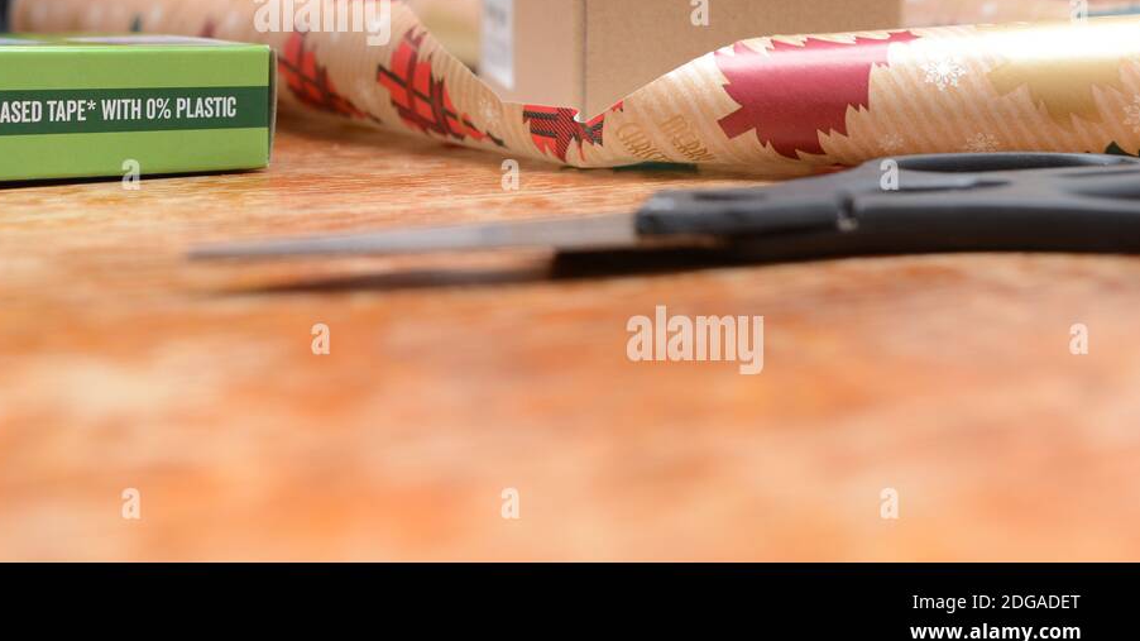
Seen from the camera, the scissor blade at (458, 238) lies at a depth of 36 cm.
